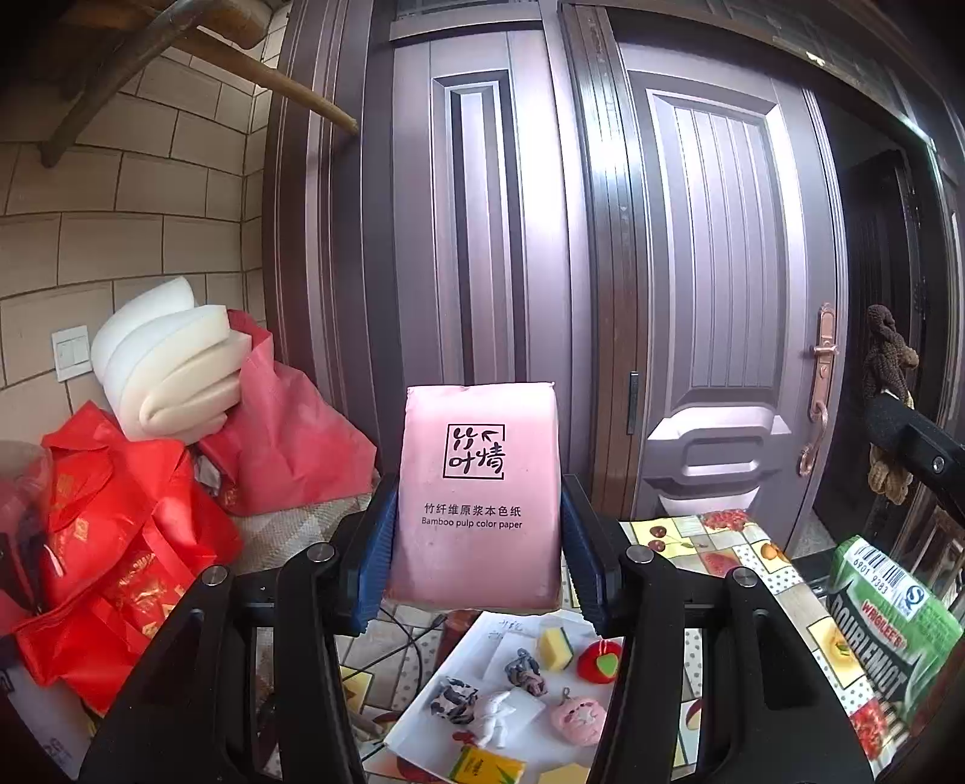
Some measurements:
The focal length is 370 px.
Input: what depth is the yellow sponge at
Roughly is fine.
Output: 41 centimeters
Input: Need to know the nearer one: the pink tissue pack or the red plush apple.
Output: the pink tissue pack
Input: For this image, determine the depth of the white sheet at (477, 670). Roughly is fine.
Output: 42 centimeters
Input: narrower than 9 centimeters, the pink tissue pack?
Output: yes
